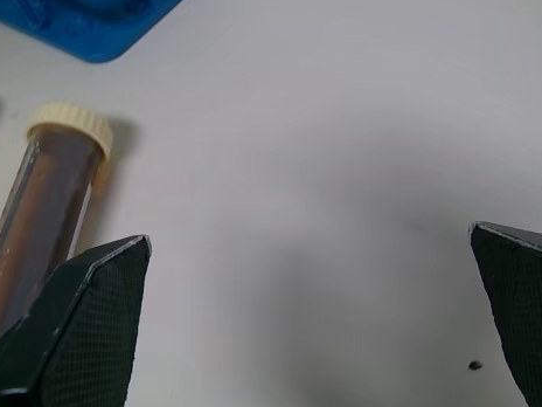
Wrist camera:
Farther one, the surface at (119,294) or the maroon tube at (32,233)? The maroon tube at (32,233)
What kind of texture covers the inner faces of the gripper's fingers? A fine grid-like texture
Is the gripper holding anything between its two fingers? No, the space between the two fingers is empty.
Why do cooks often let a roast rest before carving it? Resting helps the meat keep more of its juices when it is cut.
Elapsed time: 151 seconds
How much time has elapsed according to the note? 151 seconds
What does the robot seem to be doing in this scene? Possibly reaching for something on the table
